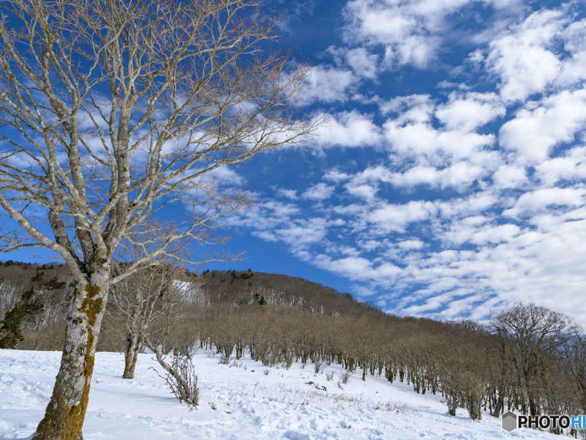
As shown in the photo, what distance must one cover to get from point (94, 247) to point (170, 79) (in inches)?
125

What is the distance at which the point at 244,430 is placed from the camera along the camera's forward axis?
6378 millimetres

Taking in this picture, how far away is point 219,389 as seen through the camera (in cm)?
1200

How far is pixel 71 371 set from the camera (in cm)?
408

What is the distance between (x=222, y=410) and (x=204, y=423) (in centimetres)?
189

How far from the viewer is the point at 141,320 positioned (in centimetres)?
1413

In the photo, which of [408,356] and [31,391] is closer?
[31,391]

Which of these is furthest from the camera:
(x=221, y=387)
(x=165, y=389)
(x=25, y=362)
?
(x=25, y=362)

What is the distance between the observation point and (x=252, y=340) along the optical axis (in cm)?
4422

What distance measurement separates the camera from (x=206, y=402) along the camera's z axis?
8742 millimetres

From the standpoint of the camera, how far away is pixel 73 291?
4429 mm

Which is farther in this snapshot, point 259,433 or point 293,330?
point 293,330

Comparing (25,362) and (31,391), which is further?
(25,362)

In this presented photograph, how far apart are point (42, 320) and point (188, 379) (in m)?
83.3

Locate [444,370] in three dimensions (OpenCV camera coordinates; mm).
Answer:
(14481, 14386, 30499)

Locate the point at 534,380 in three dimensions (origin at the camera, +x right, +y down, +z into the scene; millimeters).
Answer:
(22039, 14675, 29478)

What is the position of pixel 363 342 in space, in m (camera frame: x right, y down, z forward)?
(9.93, 17.27, 44.79)

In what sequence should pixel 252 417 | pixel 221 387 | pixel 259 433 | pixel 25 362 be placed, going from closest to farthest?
pixel 259 433 → pixel 252 417 → pixel 221 387 → pixel 25 362

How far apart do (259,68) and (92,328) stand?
5083 mm

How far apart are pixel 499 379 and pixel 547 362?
7767 mm

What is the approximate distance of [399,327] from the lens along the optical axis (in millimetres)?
66833

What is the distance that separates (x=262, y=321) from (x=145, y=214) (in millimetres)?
49011

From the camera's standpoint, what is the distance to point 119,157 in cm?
548
